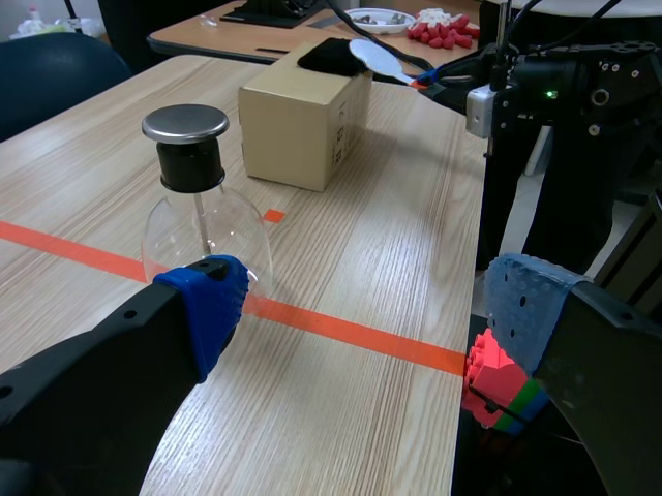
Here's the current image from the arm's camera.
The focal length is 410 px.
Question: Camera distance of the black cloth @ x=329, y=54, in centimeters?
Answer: It's 45.7 centimeters away.

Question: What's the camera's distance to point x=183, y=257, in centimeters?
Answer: The camera is 27.5 centimeters from point x=183, y=257.

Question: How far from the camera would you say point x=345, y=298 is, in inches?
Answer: 13.6 inches, roughly.

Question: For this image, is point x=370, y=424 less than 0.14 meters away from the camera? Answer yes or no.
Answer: No

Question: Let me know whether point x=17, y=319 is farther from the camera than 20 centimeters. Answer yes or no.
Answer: Yes

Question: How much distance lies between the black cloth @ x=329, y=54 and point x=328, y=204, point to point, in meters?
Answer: Close to 0.172 meters.

